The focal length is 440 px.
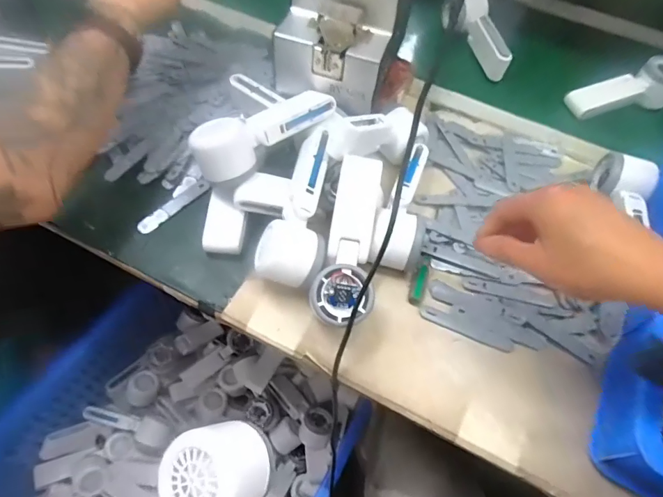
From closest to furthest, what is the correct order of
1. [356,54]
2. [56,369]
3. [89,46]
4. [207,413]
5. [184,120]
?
[89,46], [356,54], [184,120], [56,369], [207,413]

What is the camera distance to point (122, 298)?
0.860 meters

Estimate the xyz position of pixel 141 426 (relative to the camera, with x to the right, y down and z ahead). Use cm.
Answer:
(-35.1, 32.9, 80.8)

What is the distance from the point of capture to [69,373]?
73.3 cm

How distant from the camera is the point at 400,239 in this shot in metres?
0.460

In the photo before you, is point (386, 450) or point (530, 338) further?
point (386, 450)

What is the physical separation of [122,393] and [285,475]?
341 millimetres

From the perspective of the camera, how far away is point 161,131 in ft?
1.729

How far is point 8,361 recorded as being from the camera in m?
0.693

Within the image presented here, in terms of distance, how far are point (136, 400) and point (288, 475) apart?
319 millimetres

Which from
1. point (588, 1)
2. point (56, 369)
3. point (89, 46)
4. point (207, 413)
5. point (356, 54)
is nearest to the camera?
point (89, 46)

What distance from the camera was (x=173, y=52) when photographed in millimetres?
574

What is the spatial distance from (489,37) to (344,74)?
27.9cm

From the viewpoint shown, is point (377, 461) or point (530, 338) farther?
point (377, 461)

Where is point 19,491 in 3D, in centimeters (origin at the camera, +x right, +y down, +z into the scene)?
(-51.6, 40.2, 72.3)

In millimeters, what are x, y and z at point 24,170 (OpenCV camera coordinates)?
(-252, -64, 359)

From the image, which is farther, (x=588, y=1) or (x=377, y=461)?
(x=588, y=1)

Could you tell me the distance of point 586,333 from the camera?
17.12 inches

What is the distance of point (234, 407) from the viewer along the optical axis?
2.877 feet

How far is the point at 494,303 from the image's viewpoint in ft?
1.464

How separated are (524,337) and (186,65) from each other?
0.519 meters

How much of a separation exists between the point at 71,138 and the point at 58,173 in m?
0.034

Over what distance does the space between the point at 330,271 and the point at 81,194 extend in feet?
0.989
